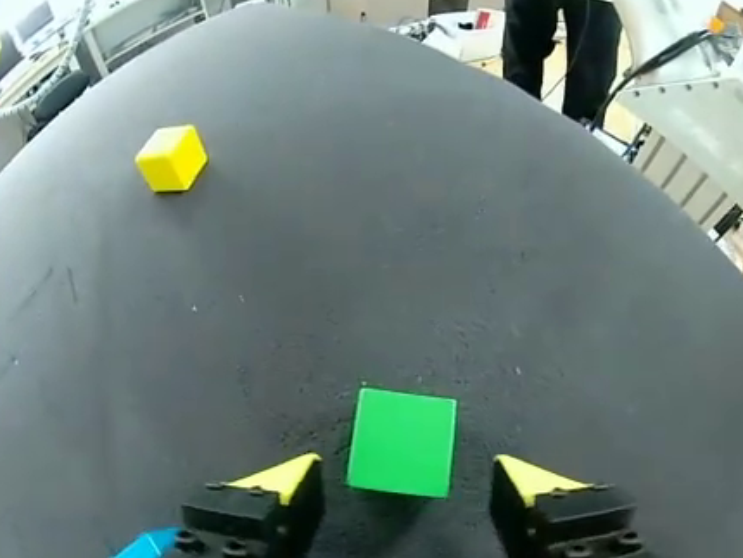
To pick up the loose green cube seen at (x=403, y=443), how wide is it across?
3.1 centimeters

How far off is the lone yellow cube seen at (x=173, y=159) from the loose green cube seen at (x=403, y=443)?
19.2 centimeters

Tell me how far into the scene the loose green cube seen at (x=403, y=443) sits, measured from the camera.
10.3 centimeters

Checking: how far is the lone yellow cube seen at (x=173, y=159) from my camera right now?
16.0 centimeters

